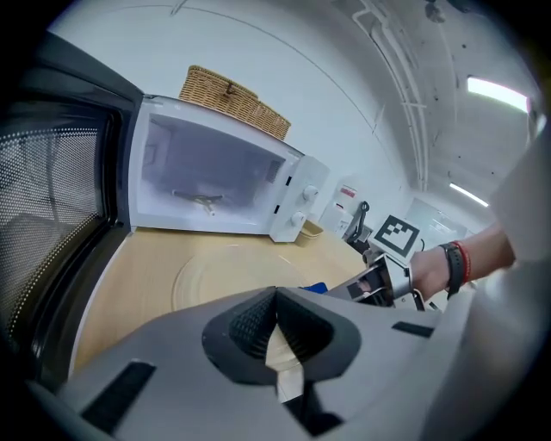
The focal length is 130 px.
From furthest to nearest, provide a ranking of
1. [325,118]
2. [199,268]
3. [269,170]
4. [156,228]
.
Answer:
[325,118]
[269,170]
[156,228]
[199,268]

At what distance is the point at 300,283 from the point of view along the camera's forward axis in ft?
0.878

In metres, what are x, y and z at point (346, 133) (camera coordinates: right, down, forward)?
(0.877, -1.099, 1.292)

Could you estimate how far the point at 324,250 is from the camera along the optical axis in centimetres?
47.8

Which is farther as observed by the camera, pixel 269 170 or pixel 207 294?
pixel 269 170

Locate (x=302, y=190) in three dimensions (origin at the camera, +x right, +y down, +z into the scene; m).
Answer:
(0.069, -0.079, 0.314)

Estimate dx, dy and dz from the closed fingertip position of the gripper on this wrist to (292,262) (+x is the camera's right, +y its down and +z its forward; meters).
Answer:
(0.037, 0.052, 0.222)

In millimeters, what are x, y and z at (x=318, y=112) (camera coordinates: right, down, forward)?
(437, -1119, 1050)

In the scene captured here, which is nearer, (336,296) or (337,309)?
(337,309)

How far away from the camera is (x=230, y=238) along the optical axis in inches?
12.60

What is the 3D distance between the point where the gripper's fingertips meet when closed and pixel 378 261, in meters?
0.134

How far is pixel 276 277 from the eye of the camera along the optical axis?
259 millimetres

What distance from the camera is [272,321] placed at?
0.094 metres

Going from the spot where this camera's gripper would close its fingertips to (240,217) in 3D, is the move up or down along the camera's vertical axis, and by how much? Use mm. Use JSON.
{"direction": "up", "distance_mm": 67}

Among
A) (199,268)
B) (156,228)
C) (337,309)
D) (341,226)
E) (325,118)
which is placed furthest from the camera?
(341,226)

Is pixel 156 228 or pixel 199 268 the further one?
pixel 156 228

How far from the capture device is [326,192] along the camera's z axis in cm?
160.1

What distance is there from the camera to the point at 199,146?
14.95 inches

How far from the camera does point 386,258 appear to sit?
0.434ft

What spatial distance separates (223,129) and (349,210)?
6.213 feet

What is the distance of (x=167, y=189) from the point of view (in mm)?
316

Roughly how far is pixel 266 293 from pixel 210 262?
0.175 m

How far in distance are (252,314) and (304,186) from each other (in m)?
0.292

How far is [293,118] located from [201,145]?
1.020m

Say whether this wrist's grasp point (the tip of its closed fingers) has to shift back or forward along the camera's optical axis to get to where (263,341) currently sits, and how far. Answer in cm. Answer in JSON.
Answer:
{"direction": "back", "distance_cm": 2.9}

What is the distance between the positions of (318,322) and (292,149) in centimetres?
30.9

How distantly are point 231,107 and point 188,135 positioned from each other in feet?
0.719
